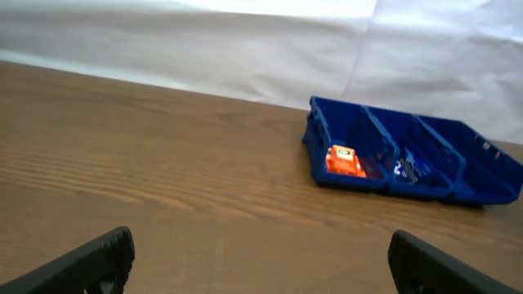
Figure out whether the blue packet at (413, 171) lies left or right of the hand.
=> right
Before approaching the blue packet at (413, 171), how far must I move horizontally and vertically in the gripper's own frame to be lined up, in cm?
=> 22.3 centimetres right and 13.9 centimetres down
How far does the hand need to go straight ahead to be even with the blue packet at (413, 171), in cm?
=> 28.8 centimetres
